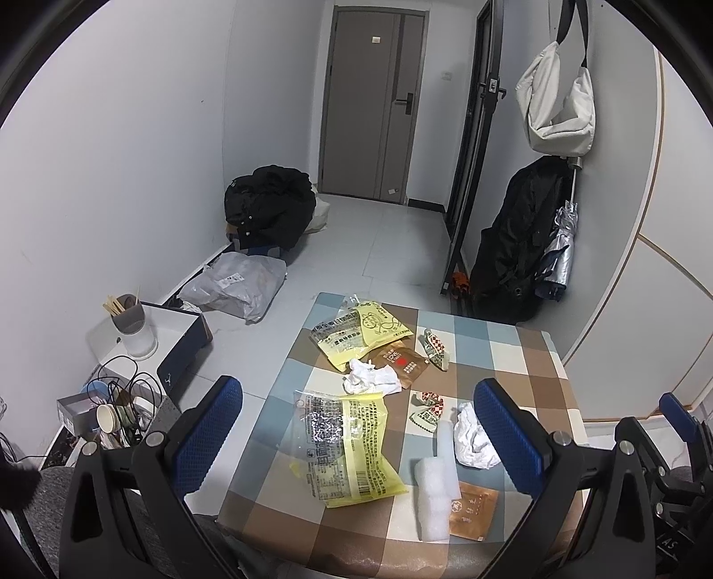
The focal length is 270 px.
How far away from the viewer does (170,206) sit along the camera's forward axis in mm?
823

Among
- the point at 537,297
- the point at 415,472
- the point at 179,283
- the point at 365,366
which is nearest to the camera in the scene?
the point at 415,472

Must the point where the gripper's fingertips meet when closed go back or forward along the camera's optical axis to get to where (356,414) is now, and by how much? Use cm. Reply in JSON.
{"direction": "forward", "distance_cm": 13.5}

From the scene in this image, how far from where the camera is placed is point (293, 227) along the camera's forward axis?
1145mm

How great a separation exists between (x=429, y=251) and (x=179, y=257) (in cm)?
136.6

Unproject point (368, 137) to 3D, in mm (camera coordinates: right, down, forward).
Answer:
(112, -1458, 2103)

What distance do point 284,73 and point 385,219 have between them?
1.33 meters

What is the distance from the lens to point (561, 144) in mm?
358

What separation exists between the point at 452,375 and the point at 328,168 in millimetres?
2437

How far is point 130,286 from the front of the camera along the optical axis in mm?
705

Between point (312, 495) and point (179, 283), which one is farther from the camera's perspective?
point (179, 283)

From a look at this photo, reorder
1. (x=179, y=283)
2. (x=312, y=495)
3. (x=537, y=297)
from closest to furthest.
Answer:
(x=312, y=495) → (x=537, y=297) → (x=179, y=283)

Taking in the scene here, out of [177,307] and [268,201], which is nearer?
[177,307]

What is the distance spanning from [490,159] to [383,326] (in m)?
1.08

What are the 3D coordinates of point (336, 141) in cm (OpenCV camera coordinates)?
(-17.1, -145.9, 217.1)

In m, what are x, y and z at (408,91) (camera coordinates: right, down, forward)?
(0.444, -1.784, 1.772)

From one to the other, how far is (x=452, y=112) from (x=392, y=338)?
2318mm

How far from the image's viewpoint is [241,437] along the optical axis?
62.1 cm

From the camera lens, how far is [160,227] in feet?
2.62

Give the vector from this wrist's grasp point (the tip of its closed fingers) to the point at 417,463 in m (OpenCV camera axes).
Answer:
(0.062, 0.126, 0.105)

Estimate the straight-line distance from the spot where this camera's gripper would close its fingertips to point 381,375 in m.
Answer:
0.19

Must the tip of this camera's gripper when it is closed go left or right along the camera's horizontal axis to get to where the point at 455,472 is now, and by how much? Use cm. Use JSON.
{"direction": "right", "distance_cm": 10.2}

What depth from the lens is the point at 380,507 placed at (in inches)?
8.05

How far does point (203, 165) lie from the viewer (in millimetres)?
940

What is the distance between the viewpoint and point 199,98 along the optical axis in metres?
0.73

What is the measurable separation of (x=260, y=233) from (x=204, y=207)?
30.6 centimetres

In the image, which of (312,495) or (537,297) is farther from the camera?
(537,297)
